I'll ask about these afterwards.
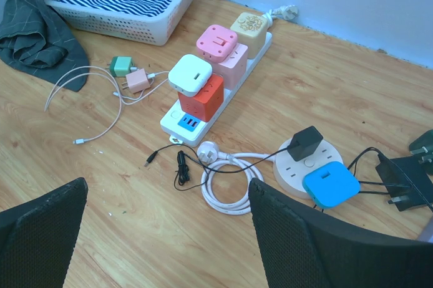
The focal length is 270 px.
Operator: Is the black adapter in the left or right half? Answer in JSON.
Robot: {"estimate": "right"}
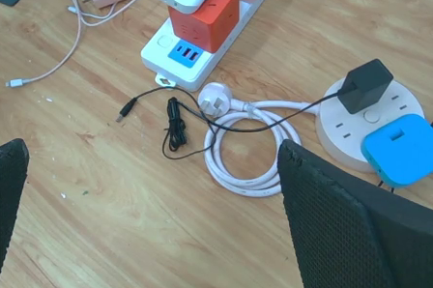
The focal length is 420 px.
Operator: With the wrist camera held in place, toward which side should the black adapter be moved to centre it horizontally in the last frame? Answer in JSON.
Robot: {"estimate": "left"}
